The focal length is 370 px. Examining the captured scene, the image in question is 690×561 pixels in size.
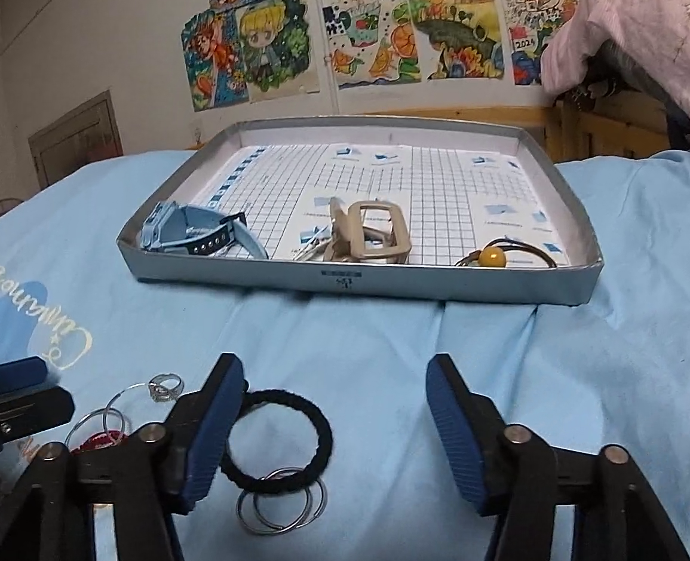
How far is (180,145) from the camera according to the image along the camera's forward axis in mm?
1283

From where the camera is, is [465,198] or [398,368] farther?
[465,198]

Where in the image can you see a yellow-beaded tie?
(493, 256)

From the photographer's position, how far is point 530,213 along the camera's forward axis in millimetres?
284

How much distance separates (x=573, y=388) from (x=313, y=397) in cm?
11.9

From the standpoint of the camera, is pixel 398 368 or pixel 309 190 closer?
pixel 398 368

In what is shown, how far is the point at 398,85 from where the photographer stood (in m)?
0.986

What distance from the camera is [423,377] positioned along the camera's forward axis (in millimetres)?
174

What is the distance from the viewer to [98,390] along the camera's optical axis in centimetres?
18.1

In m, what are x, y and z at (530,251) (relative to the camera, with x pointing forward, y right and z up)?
(0.246, 0.136, 0.020)

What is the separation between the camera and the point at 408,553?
0.092 metres

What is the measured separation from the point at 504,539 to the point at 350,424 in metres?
0.110

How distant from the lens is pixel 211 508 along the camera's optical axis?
0.386 ft

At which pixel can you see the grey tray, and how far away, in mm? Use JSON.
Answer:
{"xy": [359, 282], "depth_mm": 217}

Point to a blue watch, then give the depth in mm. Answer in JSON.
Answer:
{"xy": [198, 237], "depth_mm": 258}

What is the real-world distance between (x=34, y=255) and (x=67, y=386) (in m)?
0.171

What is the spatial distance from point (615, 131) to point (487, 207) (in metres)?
0.609

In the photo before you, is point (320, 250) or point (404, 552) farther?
point (320, 250)

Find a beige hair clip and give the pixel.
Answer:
(371,240)

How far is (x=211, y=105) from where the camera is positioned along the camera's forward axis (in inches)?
45.86

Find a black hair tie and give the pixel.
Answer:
[290, 443]

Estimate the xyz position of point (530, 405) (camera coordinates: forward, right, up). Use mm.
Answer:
(128, 74, -50)
